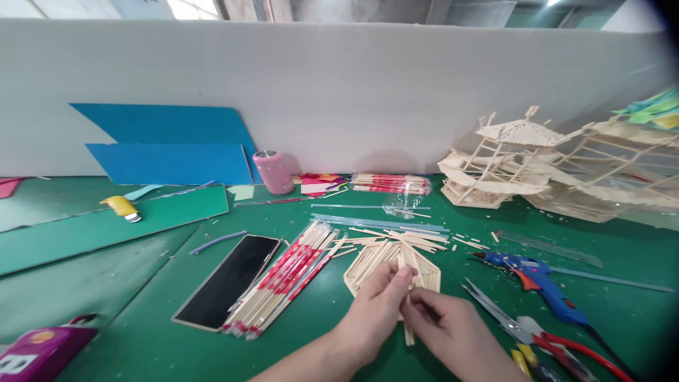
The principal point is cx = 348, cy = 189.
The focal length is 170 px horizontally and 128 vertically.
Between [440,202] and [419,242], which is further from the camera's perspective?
[440,202]

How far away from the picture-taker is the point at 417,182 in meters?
0.482

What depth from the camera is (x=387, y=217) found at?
0.392 meters

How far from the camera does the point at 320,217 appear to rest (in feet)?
1.259

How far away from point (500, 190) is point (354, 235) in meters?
0.324

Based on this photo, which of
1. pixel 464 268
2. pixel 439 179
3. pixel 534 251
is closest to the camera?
pixel 464 268

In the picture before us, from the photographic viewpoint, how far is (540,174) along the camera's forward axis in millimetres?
375

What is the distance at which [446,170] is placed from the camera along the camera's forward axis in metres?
0.410

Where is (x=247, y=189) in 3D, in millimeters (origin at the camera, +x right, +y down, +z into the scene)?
(-288, -1, 477)

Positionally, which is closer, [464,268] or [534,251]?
[464,268]

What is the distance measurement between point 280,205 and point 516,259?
496 millimetres

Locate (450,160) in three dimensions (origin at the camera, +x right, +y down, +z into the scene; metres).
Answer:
(0.278, -0.106, 0.457)

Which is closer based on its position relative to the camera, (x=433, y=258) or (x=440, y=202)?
(x=433, y=258)

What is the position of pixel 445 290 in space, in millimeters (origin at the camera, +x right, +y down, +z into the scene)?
(152, 210, 262)

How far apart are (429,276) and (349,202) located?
0.252 m

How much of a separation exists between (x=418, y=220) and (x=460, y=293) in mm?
180

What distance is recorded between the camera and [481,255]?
0.298 metres

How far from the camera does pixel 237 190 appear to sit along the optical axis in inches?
18.49

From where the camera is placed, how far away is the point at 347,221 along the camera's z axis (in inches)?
14.88

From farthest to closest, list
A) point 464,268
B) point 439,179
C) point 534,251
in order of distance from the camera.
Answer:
point 439,179
point 534,251
point 464,268

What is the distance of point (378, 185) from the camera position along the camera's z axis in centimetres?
48.2

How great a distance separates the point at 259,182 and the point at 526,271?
638mm

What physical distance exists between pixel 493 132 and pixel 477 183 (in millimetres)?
133
